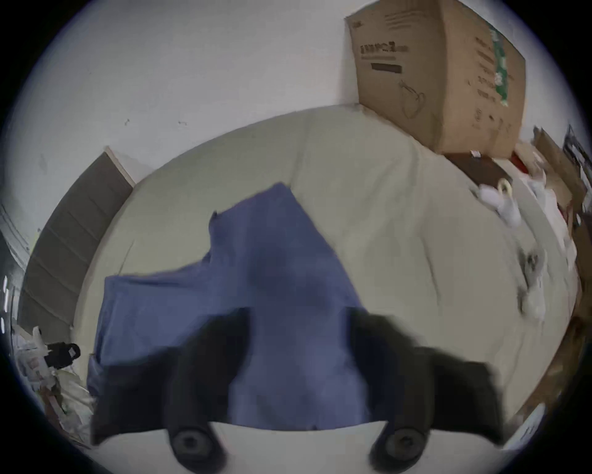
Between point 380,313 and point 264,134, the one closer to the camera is point 380,313.
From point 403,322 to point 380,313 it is 32 millimetres.
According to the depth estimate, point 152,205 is 520 millimetres from the camera.
